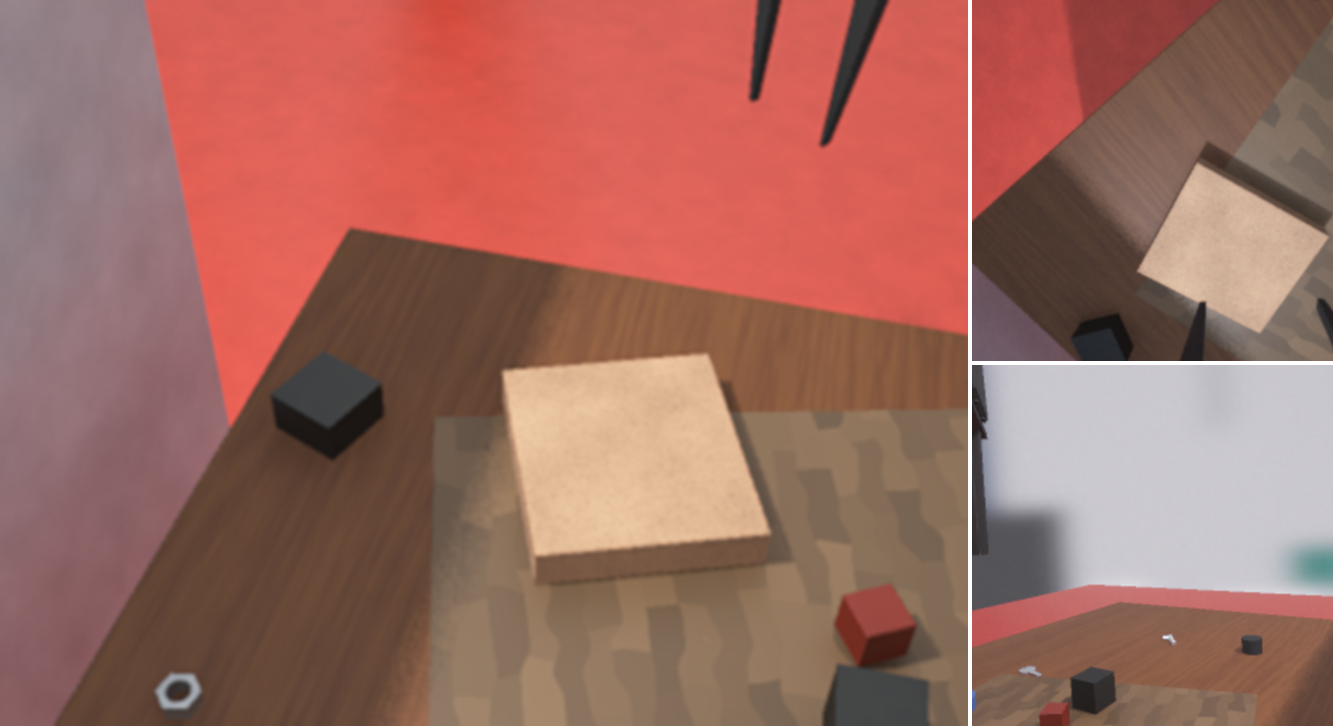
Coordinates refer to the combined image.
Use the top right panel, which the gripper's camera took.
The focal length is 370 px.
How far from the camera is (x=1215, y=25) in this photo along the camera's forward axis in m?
0.317

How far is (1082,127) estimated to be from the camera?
365mm

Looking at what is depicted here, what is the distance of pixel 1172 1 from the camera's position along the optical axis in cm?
98.6

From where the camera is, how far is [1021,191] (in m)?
0.395

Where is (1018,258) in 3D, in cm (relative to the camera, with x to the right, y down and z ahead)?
(-13.7, 8.4, 41.6)

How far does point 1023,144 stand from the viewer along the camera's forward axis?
1.174 m

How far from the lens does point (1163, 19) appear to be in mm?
1001

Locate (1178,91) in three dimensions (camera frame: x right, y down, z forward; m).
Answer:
(0.025, -0.079, 0.337)

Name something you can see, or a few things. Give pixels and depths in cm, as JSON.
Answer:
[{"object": "box", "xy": [1231, 246], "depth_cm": 33.4}, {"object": "block", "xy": [1102, 342], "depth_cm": 38.8}]

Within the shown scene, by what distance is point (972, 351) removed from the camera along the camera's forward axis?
51.2 centimetres

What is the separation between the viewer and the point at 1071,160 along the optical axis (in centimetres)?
37.5
